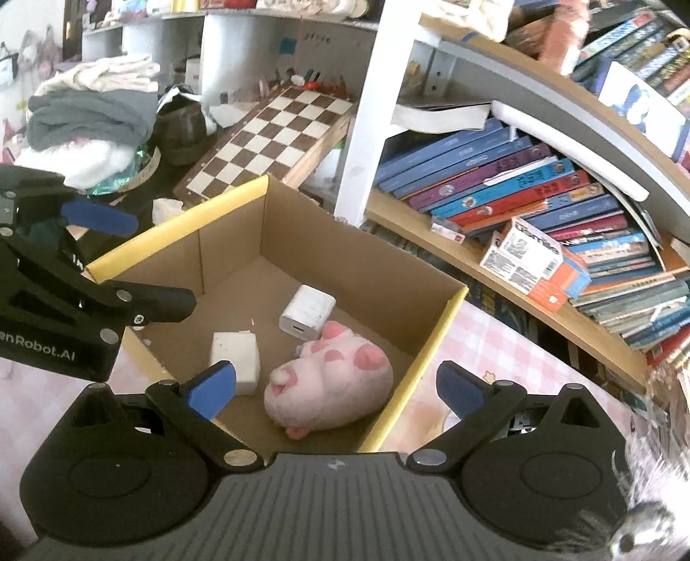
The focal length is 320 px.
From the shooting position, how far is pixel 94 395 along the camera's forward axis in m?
0.070

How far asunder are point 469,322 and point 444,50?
0.402 metres

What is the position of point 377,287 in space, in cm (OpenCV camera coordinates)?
(4.5, 0.0, 32.1)

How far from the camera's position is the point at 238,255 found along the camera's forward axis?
14.40 inches

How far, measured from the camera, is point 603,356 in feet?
1.190

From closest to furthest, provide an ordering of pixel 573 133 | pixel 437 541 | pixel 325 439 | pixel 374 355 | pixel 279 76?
pixel 437 541 < pixel 374 355 < pixel 325 439 < pixel 573 133 < pixel 279 76

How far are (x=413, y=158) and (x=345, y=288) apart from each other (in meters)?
0.247

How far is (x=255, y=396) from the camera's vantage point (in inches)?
11.00

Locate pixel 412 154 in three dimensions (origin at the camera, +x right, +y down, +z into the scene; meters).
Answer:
(0.120, -0.201, 0.450)

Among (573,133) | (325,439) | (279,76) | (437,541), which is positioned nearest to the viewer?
(437,541)

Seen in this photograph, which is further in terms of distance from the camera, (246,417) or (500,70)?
(500,70)

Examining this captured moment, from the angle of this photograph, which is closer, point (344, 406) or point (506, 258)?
point (344, 406)

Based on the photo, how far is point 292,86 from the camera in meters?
0.468

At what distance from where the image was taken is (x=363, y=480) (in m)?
0.049

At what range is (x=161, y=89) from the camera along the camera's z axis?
1.346ft

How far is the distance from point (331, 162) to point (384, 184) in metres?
0.096

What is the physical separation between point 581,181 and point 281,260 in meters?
0.423

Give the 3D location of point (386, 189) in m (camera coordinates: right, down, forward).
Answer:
(0.086, -0.158, 0.501)

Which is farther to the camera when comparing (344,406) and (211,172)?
(211,172)

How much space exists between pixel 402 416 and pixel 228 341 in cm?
18.2

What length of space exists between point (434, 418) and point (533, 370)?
0.184 m

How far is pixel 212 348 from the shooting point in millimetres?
271

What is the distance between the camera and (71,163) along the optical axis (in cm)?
31.2
